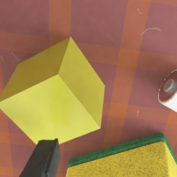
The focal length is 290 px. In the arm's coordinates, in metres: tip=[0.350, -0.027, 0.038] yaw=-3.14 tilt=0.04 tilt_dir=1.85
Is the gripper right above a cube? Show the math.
Cube: pixel (54, 95)
Going straight down, the gripper lands at: (126, 90)
Error right in the image ≈ -0.028 m
Error up in the image ≈ 0.021 m
Image right, in the arm's axes = (cos(yaw), sin(yaw)) = (cos(-3.14), sin(-3.14)) = (-1.000, -0.002)
Image up, in the arm's axes = (-sin(yaw), cos(yaw)) = (0.002, -1.000)
Move = error right × image right + error up × image up = -0.028 × (-1.000, -0.002) + 0.021 × (0.002, -1.000) = (0.028, -0.021) m
New position = tip + move = (0.350, -0.027) + (0.028, -0.021) = (0.378, -0.048) m
Length of the move = √(0.028² + (-0.021)²) = 0.035 m
Lined up (within 0.02 m)? 0.035 ≥ 0.02, so no
